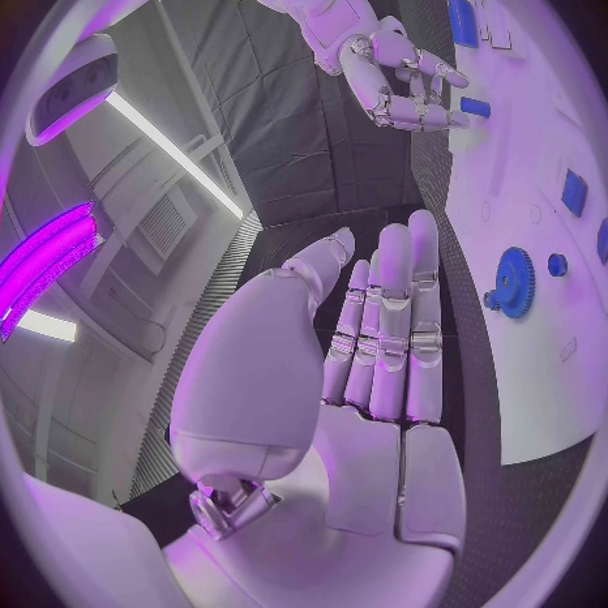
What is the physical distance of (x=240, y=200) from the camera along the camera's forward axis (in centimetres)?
203.6

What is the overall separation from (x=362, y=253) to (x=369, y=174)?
0.435 metres

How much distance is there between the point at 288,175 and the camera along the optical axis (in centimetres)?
112.4

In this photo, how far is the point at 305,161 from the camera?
1017 mm

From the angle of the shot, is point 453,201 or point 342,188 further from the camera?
point 342,188

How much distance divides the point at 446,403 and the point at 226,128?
5.624ft

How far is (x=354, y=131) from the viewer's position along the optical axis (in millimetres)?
803

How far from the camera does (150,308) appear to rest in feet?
4.074

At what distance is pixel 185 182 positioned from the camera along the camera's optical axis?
4.859ft

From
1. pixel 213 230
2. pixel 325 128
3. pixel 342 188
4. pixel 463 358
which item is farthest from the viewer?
pixel 213 230

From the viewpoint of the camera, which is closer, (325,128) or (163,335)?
(325,128)

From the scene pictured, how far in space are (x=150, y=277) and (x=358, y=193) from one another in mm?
1803

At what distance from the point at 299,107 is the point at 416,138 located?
71.4 centimetres

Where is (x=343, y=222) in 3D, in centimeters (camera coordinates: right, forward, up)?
(27.2, 114.7, 44.8)

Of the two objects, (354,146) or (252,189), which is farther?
(252,189)

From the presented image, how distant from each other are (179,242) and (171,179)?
1.633ft

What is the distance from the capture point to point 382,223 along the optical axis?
39.43 inches

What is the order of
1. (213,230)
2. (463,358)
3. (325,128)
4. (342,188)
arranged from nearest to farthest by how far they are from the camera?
1. (463,358)
2. (325,128)
3. (342,188)
4. (213,230)

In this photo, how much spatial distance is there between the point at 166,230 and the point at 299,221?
1.236 m

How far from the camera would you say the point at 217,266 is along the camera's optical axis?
148.9cm

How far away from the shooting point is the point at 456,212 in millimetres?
242

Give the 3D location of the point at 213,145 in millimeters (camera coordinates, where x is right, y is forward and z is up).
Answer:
(-1088, 1636, 1507)

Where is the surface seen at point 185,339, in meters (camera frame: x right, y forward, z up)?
(-0.871, 1.134, -0.213)
